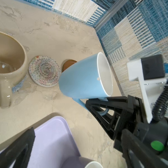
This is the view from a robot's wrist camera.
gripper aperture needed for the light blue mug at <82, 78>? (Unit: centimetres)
7.2

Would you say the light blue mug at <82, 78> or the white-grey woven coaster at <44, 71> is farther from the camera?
white-grey woven coaster

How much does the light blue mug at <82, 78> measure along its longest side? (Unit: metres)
0.124

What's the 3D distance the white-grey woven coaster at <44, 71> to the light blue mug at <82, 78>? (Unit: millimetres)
182

